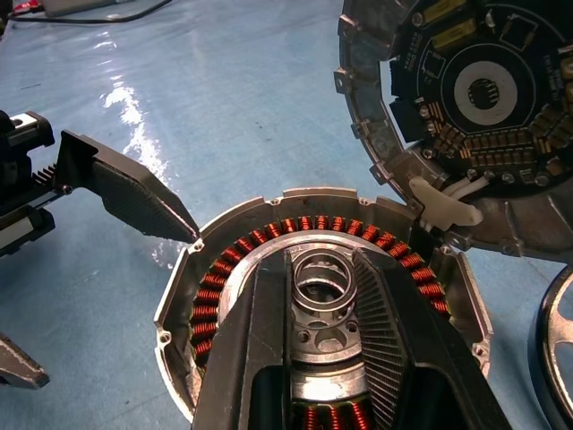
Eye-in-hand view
- please estimate depth for the housing @ <243, 260>
- Around 124 mm
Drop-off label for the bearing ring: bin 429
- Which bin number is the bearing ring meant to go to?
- Bin 429
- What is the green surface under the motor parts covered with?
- The surface is blue rather than green, and it looks smooth and shiny, like a plastic sheet or mat.
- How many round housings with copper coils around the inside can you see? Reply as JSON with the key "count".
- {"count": 1}
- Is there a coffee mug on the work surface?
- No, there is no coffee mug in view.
